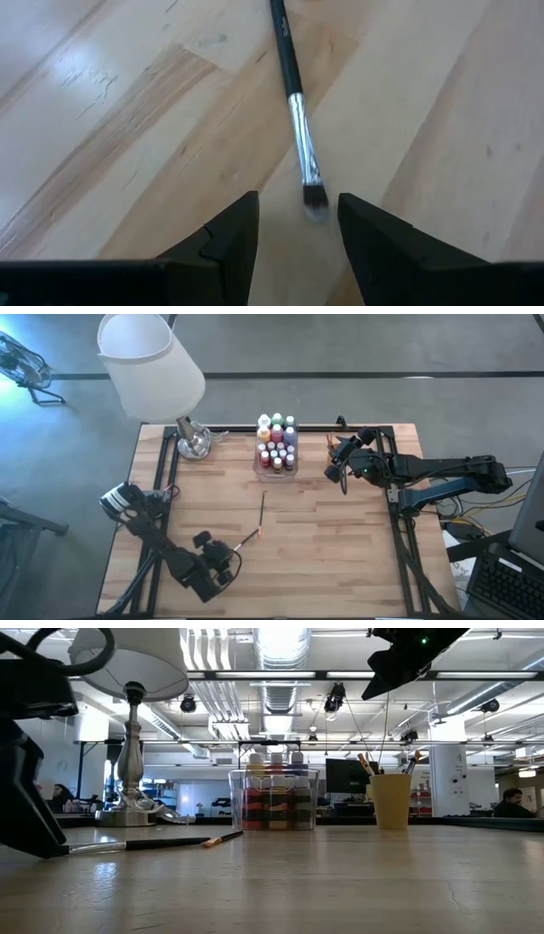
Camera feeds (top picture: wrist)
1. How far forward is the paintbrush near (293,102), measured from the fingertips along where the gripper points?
32 millimeters from the fingertips.
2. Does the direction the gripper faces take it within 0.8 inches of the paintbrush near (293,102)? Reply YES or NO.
NO
